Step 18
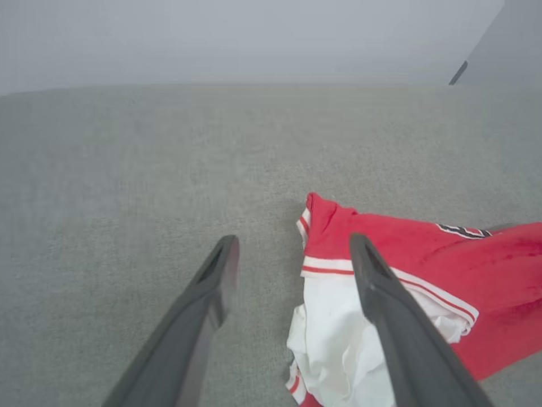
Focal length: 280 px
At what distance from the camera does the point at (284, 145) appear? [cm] 31
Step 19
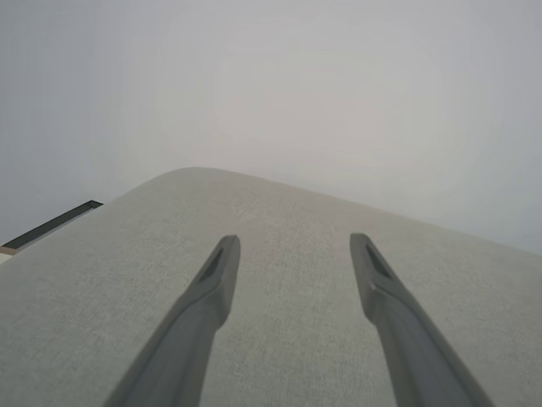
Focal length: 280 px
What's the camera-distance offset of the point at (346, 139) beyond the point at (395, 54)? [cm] 11
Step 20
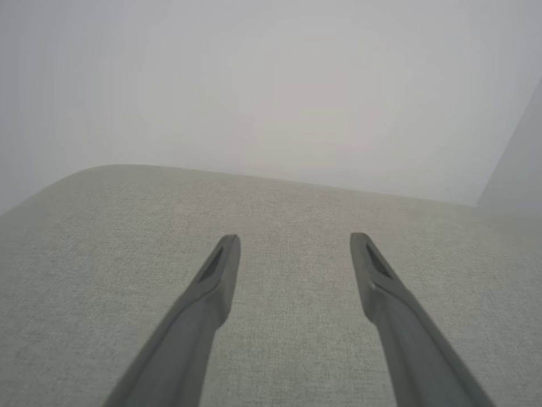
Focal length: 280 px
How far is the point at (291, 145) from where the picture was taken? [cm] 66
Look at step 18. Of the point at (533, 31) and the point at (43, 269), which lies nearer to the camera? point at (43, 269)
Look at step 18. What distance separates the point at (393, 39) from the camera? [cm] 51
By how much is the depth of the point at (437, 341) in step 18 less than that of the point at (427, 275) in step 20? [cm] 23
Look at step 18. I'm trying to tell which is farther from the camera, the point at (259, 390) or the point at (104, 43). point at (104, 43)
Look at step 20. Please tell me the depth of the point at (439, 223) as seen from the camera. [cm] 38
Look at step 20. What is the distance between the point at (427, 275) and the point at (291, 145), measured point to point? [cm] 45
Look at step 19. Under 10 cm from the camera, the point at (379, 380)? No
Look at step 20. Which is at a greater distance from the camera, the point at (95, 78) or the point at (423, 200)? point at (95, 78)
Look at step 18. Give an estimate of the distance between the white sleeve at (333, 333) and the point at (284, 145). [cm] 20
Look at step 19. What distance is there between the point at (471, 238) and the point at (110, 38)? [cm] 86
